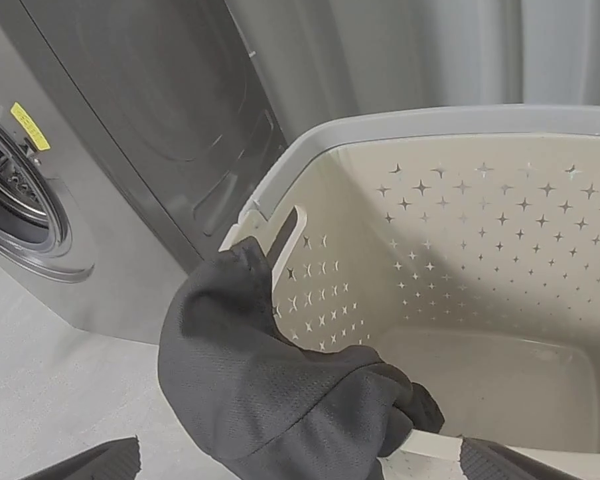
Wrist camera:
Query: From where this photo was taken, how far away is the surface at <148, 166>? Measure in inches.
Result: Roughly 14.3 in.
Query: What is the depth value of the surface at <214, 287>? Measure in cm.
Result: Roughly 21.6 cm.
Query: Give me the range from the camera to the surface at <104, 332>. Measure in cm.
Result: Roughly 75.1 cm.
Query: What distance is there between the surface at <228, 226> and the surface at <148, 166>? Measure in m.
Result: Roughly 0.166 m.
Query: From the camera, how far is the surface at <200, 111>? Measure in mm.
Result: Roughly 453 mm.
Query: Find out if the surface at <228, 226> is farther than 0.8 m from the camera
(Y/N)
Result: N.
